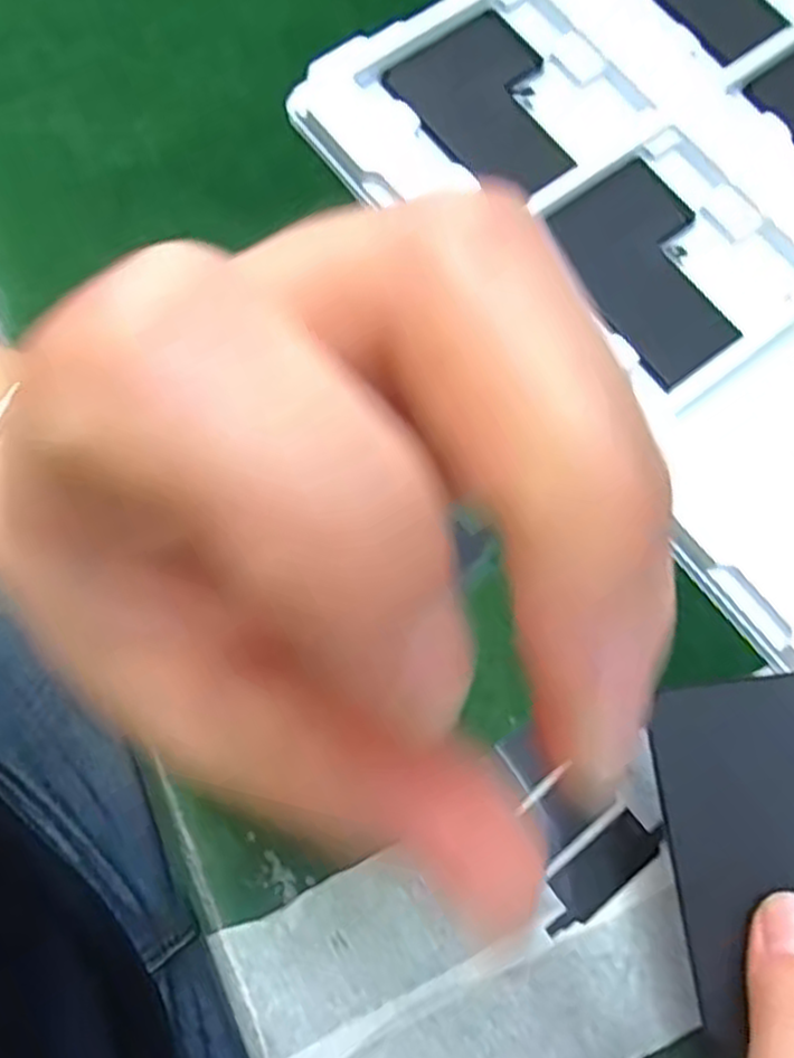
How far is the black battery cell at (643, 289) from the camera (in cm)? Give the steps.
Endpoints: (595, 184), (712, 360)
True span ≈ 8.6 cm
Apparent span = √((712 − 595)² + (360 − 184)²) = 211 px
Focal length ≈ 790 px
Depth = focal length × true span / apparent span = 790 × 8.6 / 211 = 32.2 cm
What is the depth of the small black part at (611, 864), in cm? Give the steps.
Endpoints: (548, 932), (659, 828)
True span ≈ 5.2 cm
Apparent span = √((659 − 548)² + (932 − 828)²) = 152 px
Depth = focal length × true span / apparent span = 790 × 5.2 / 152 = 27.0 cm
